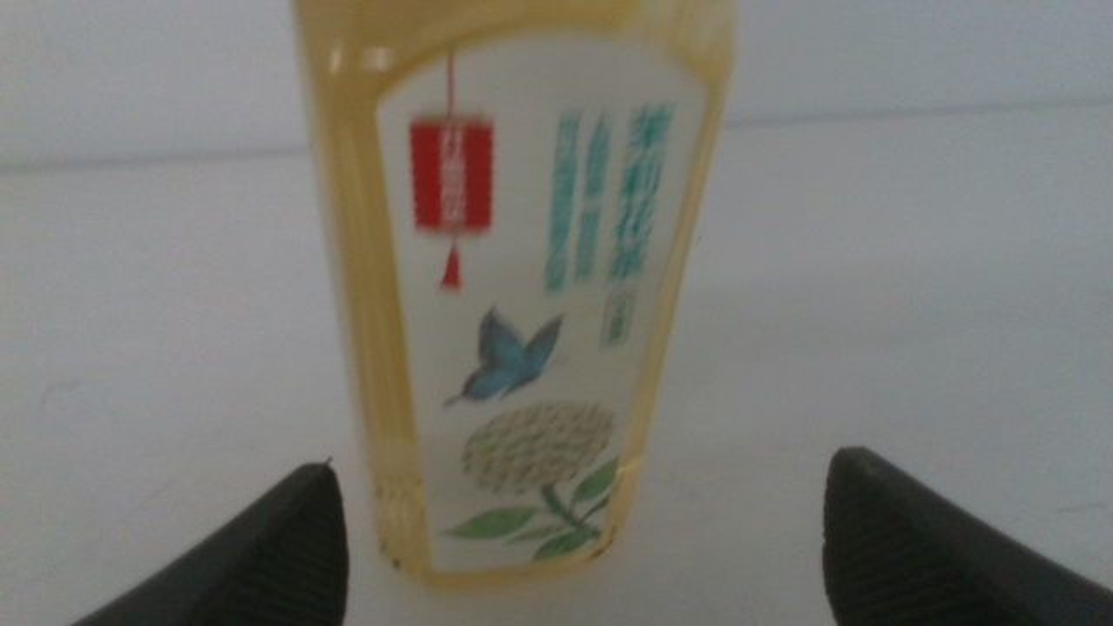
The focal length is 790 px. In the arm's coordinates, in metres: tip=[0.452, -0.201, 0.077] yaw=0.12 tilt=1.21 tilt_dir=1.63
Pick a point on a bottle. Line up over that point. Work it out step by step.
Bottle: pixel (515, 115)
Where the gripper would land: below the picture
Gap right in the picture: about -0.016 m
Gap up in the picture: about 0.038 m
Picture right, in the arm's axes = (cos(yaw), sin(yaw)) = (cos(0.12), sin(0.12)) = (0.993, 0.120)
Picture up, in the arm's axes = (-sin(yaw), cos(yaw)) = (-0.120, 0.993)
Move = gap right * picture right + gap up * picture up = -0.016 * (0.993, 0.120) + 0.038 * (-0.120, 0.993) = (-0.020, 0.036) m
Goal = tip + move = (0.452, -0.201) + (-0.020, 0.036) = (0.432, -0.165) m
Length of the move = sqrt((-0.020)^2 + 0.036^2) = 0.041 m
Lined up already (within 0.02 m)? 0.041 >= 0.02, so no
